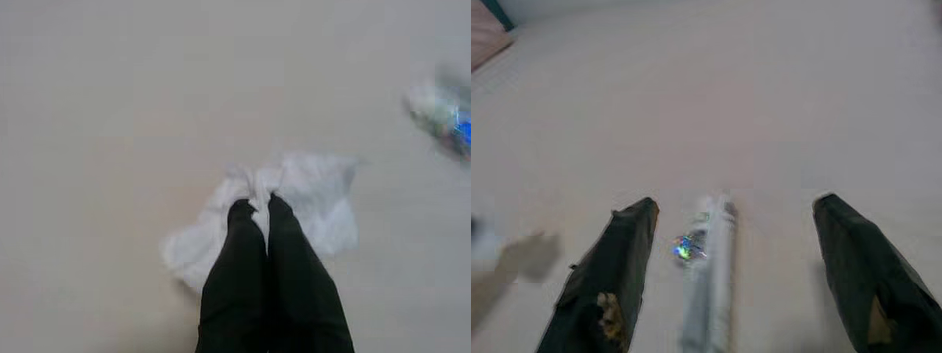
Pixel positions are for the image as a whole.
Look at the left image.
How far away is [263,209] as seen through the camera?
0.089m

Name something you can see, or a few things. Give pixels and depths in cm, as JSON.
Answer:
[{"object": "crumpled white tissue", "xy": [321, 198], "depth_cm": 11.7}]

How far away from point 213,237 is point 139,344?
0.060 meters

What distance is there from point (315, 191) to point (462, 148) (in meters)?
0.110

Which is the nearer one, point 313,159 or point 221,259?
point 221,259

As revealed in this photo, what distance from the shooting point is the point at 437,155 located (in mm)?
168

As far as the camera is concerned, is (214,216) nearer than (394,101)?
Yes

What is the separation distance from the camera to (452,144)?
172 millimetres

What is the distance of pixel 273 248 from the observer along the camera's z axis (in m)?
0.073

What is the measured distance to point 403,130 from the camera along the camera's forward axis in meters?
0.181

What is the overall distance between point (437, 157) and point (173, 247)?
0.470ft

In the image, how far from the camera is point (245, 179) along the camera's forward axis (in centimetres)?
11.2

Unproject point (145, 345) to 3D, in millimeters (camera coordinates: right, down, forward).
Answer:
(-36, 68, 129)

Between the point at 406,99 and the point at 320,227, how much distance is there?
0.126 m

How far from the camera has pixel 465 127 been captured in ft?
0.579

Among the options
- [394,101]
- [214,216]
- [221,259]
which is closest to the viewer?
[221,259]

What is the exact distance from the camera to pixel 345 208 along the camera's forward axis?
128 millimetres

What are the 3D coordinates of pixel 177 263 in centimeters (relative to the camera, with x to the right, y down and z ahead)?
(-2.2, 3.2, 12.0)
